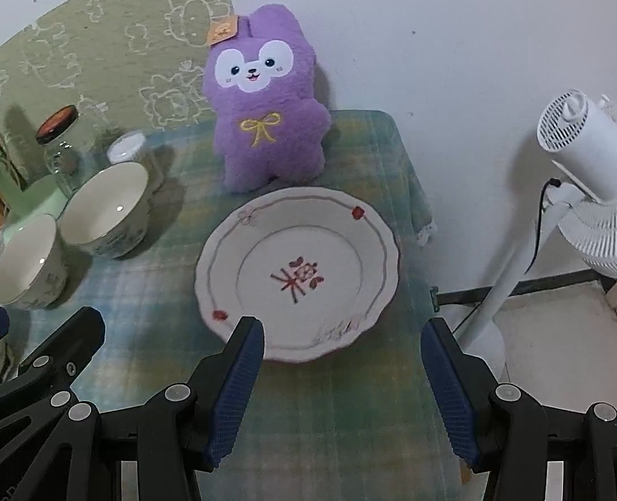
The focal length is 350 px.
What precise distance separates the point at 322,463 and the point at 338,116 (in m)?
0.42

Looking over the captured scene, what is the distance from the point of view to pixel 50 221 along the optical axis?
338 mm

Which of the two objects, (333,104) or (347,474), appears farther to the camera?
(333,104)

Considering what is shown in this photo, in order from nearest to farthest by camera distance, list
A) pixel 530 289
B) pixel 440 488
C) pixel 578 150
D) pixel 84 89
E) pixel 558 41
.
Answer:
pixel 440 488 < pixel 578 150 < pixel 558 41 < pixel 84 89 < pixel 530 289

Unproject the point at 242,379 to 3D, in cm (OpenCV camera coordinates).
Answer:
(-2.0, 3.8, 9.7)

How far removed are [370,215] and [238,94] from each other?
19.3 cm

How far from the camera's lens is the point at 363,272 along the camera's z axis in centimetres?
30.2

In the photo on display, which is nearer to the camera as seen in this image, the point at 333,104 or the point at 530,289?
the point at 333,104

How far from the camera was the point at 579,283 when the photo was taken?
3.129ft

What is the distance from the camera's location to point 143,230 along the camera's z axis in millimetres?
348

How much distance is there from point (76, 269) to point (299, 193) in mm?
308

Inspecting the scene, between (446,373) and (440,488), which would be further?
(440,488)

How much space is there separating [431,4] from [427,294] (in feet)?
1.19

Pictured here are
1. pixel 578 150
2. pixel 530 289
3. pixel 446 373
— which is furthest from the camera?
pixel 530 289

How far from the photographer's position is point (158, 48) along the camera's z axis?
0.39 m

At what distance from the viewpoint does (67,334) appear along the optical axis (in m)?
0.11

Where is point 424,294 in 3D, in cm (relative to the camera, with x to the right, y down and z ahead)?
(10.1, 4.0, 28.9)

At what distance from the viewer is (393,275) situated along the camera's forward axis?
27.0cm

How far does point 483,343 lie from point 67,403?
1026 millimetres

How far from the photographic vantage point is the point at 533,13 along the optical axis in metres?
0.32

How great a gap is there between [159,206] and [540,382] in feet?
3.54

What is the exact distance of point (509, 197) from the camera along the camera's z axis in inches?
24.66

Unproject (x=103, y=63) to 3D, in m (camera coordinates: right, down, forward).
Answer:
(-0.318, -0.273, 0.399)
